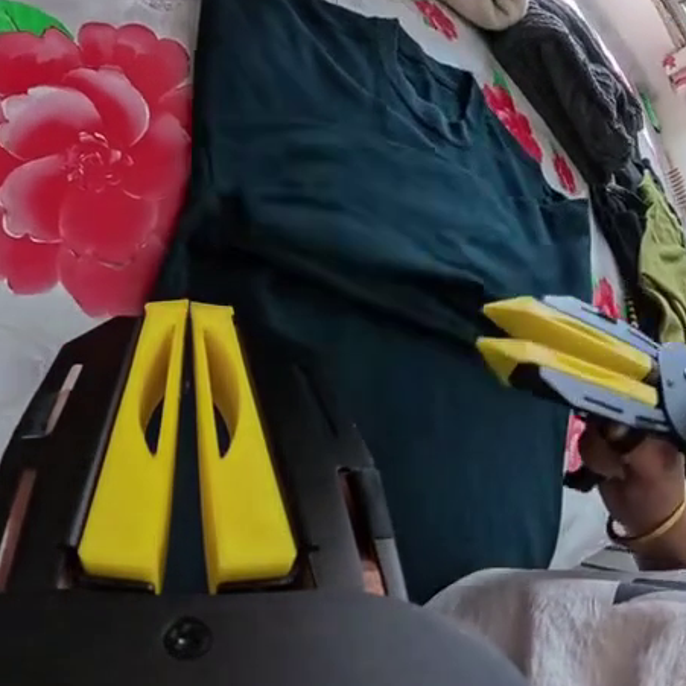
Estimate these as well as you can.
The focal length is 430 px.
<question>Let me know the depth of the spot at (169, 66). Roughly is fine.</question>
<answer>Approx. 21 cm.</answer>
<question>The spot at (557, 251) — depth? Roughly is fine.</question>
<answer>Approx. 47 cm.</answer>
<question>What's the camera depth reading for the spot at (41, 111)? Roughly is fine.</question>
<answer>Approx. 16 cm.</answer>
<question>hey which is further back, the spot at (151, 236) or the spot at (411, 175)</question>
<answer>The spot at (411, 175).</answer>
